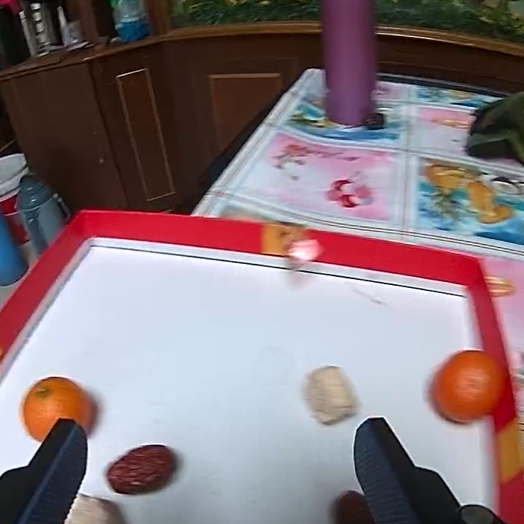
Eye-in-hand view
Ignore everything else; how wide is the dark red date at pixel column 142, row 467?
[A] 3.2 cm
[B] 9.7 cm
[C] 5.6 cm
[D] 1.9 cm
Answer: [D] 1.9 cm
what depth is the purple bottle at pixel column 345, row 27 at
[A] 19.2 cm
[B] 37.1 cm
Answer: [B] 37.1 cm
